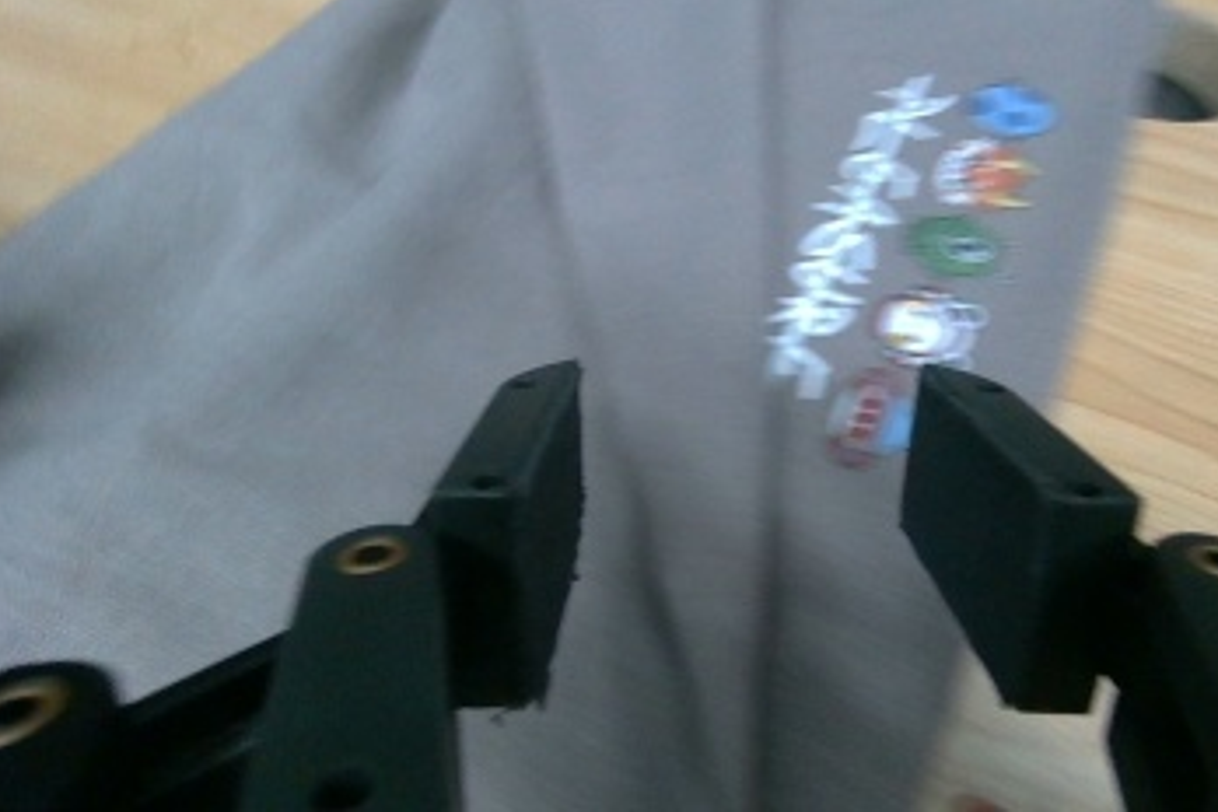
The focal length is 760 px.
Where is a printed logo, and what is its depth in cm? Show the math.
Pixel: (985, 173)
Endpoints: (936, 175), (1030, 175)
Apparent size = 1030 - 936 = 94 px
Physical size ≈ 2.2 cm
Depth = focal length * physical size / apparent size = 760 * 2.2 / 94 = 17.8 cm
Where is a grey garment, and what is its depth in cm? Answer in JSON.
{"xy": [495, 187], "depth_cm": 17.3}
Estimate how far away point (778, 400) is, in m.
0.142
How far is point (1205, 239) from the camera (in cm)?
16.0
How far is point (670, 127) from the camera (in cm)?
17.6
